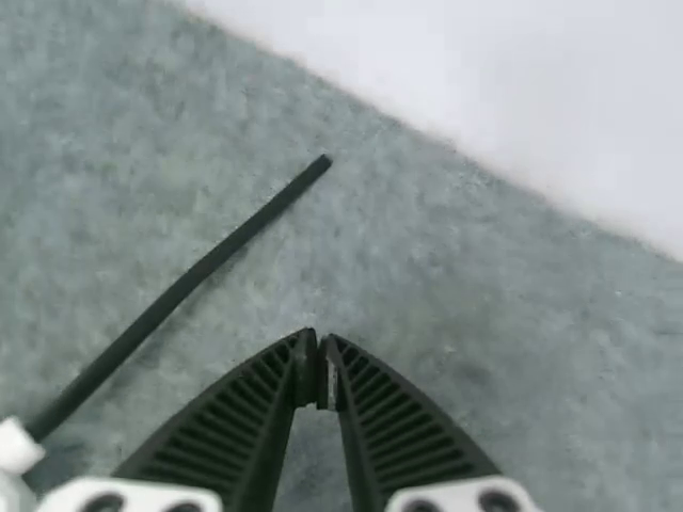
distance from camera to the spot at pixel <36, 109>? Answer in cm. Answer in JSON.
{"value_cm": 15.9}
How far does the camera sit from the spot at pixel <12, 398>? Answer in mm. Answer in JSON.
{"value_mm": 122}
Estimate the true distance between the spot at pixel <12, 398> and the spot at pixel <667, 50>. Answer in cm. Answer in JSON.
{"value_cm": 22.0}
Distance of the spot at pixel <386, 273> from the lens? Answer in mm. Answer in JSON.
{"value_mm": 172}
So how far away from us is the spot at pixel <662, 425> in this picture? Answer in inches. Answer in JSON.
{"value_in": 7.1}
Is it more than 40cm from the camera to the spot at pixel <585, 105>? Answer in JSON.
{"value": false}
